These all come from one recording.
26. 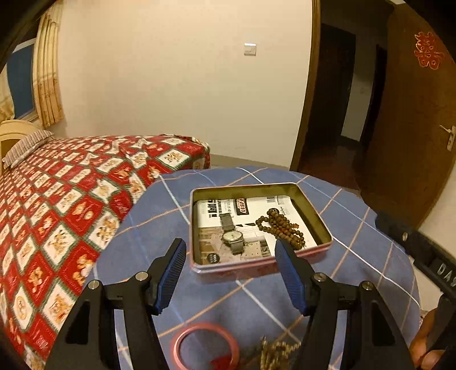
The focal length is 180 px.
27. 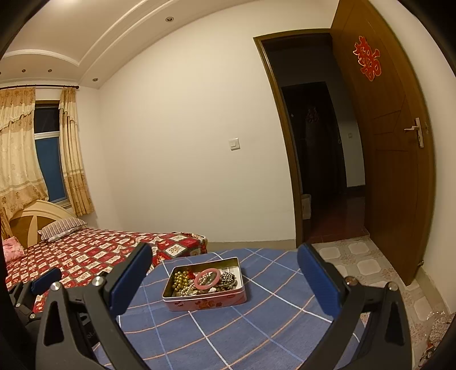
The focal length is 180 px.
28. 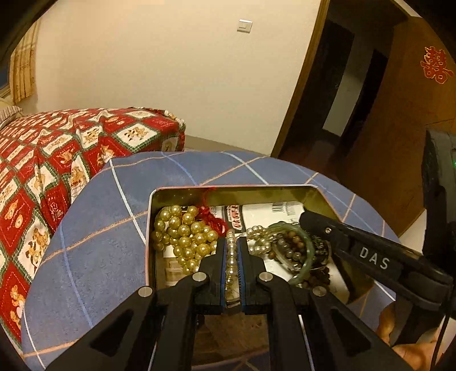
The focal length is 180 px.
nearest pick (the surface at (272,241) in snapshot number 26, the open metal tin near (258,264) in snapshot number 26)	The open metal tin near (258,264) in snapshot number 26.
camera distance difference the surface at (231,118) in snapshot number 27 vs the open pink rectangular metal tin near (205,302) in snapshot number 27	45 in.
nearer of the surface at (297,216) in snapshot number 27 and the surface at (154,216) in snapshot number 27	The surface at (297,216) in snapshot number 27.
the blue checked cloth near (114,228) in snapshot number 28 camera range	6 in.
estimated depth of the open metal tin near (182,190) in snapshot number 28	6 in.
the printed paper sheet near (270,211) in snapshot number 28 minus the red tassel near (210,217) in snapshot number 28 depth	2 in.
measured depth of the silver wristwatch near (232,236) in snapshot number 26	10 in.
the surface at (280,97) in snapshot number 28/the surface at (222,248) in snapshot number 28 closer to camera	The surface at (222,248) in snapshot number 28.
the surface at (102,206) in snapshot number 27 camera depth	84 in.
